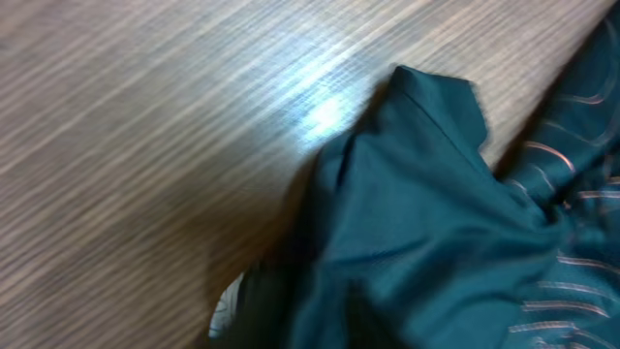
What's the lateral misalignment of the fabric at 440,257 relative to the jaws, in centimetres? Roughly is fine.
From here, 6 cm right.
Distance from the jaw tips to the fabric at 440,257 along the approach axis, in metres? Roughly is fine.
0.04 m or so.
